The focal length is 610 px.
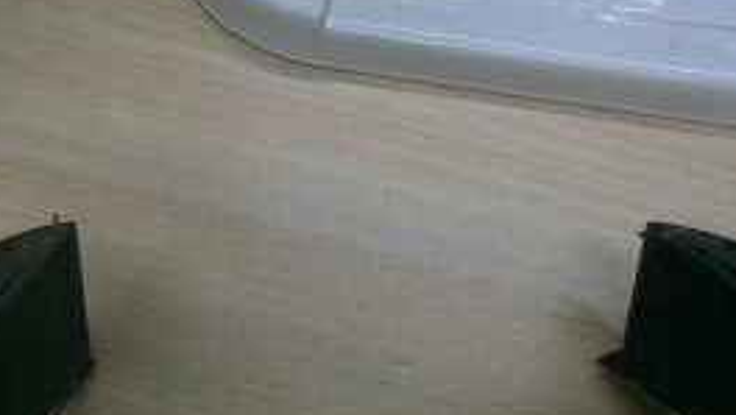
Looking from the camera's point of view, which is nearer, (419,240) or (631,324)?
(631,324)

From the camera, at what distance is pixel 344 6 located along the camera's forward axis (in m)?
0.119

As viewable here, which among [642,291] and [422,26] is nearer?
[642,291]

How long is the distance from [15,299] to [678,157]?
0.383ft

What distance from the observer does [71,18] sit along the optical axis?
0.127 meters

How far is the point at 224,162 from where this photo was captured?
0.113 m

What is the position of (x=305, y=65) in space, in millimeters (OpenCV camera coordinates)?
(-13, -30, 125)

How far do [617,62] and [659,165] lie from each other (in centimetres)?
2.1

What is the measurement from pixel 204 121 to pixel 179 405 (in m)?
0.054

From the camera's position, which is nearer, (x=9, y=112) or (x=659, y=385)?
(x=659, y=385)

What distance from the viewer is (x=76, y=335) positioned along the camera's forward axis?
0.076m

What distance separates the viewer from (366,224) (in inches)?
4.34

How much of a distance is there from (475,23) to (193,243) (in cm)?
6.9

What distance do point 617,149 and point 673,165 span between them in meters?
0.010

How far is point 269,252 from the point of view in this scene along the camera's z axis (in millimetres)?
106

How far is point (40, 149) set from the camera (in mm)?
111

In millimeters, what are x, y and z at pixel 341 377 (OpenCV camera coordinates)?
(-4, 27, 97)

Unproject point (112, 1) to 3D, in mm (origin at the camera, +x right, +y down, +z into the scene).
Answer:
(-57, -46, 130)

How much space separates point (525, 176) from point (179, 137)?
0.218ft

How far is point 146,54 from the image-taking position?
124 mm

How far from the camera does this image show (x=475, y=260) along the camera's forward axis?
10.9 centimetres
